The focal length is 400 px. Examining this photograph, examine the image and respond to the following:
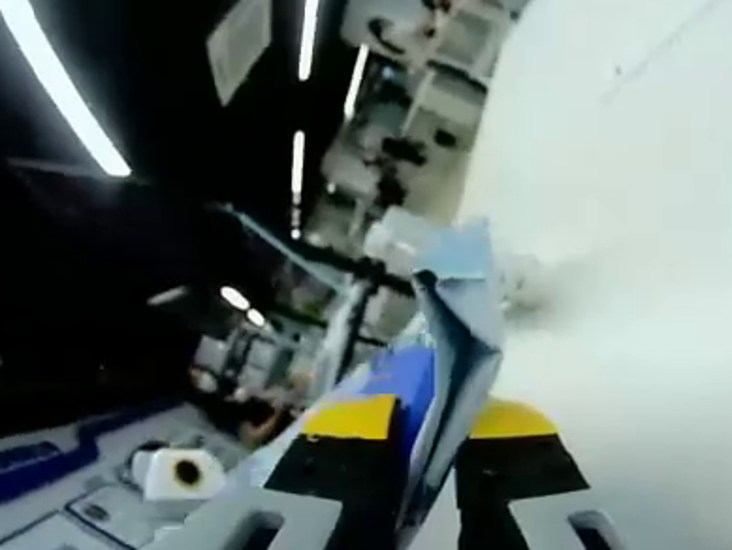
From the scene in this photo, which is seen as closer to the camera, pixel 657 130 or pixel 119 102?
pixel 657 130

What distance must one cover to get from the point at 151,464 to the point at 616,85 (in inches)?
22.81

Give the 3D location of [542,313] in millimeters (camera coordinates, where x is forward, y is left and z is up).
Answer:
(363, -171, -42)

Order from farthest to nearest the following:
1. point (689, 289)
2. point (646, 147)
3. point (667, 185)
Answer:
point (646, 147) > point (667, 185) > point (689, 289)

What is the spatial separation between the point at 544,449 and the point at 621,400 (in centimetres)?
20.0

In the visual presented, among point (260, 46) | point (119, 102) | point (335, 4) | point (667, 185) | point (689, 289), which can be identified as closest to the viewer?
point (689, 289)

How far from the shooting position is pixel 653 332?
211mm

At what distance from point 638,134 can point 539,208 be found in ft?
0.59

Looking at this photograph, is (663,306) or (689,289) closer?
(689,289)

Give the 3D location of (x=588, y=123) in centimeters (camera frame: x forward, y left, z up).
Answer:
(37.8, -25.1, 16.8)

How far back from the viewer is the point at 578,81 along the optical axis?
428 millimetres

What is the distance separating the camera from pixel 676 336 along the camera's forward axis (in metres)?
0.19

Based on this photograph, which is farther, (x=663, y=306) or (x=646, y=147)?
(x=646, y=147)

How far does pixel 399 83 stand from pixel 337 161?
1361 millimetres

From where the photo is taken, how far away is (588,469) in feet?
0.73

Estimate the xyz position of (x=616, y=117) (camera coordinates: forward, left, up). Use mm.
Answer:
(320, -250, 152)

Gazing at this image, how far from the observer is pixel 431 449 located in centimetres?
7.9

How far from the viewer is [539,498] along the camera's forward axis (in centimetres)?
5.9

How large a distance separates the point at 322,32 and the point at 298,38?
32.5 cm

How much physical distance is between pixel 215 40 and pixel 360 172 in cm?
293.7

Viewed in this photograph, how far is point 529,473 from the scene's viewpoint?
2.66 inches

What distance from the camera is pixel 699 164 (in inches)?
7.78

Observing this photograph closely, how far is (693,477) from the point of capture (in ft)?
0.45
